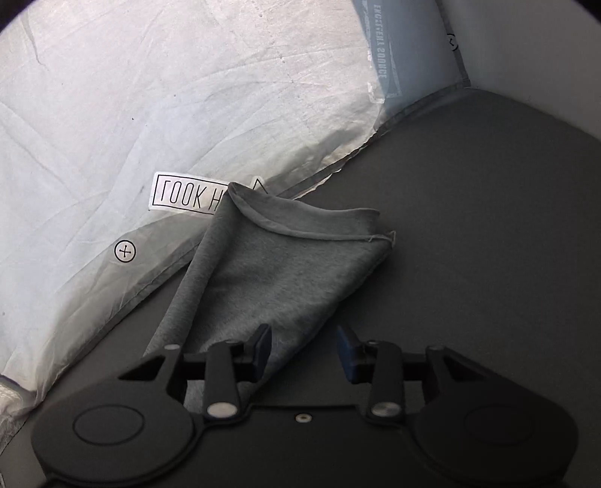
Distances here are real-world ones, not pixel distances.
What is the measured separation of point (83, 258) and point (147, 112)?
0.187 meters

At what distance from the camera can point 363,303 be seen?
0.185 m

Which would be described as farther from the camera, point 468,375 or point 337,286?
point 337,286

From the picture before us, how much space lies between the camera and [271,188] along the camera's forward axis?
29.1cm

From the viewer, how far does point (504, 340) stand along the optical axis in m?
0.133

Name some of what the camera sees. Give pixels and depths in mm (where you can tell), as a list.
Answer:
- label (184, 195): 280 mm
- mat (470, 225): 188 mm
- white sheet (150, 94): 195 mm
- sweatpants (286, 263)

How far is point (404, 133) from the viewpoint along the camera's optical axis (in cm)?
28.8

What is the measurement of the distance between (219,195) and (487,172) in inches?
10.70

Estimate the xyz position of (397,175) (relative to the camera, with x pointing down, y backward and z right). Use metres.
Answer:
(-0.083, -0.251, 0.086)

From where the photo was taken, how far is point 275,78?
23.1 centimetres

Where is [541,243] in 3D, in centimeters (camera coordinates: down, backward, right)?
(-1.3, -15.3, 17.0)

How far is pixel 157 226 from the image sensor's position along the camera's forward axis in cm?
28.5

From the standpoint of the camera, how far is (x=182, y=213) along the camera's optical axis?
288 mm

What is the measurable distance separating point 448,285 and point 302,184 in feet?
0.600

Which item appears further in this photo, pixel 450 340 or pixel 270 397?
pixel 270 397

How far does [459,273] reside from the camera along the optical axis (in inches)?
6.73

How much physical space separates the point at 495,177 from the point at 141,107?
1.083ft

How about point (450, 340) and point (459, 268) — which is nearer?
point (450, 340)
